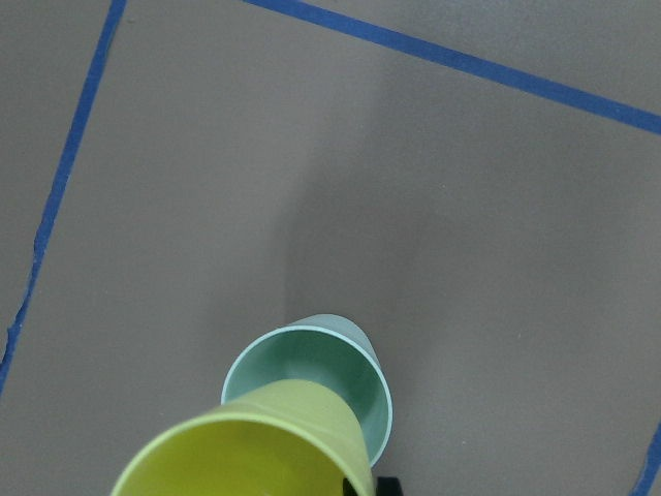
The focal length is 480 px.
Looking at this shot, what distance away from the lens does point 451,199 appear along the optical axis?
284 millimetres

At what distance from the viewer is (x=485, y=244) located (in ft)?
0.93

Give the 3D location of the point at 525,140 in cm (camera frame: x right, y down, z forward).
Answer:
(11.3, -6.2, 27.8)

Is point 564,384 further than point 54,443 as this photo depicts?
No

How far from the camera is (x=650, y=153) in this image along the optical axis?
0.888ft

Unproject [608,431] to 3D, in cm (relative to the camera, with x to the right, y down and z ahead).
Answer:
(16.4, 10.9, 27.9)

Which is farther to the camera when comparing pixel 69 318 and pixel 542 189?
pixel 69 318

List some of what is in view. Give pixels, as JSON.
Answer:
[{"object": "green cup", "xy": [310, 363]}, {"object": "yellow cup", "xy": [257, 444]}]

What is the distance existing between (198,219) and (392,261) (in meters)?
0.12

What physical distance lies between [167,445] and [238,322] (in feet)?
0.47

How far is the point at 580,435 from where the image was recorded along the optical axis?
0.922 feet

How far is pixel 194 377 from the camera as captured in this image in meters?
0.30

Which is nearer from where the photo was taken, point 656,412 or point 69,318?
point 656,412

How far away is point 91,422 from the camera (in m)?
0.31

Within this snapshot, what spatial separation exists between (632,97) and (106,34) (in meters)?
0.32

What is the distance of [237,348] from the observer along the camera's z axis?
301 millimetres

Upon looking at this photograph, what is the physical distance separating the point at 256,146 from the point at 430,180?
108 millimetres

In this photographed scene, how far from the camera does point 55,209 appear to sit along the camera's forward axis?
1.020 ft
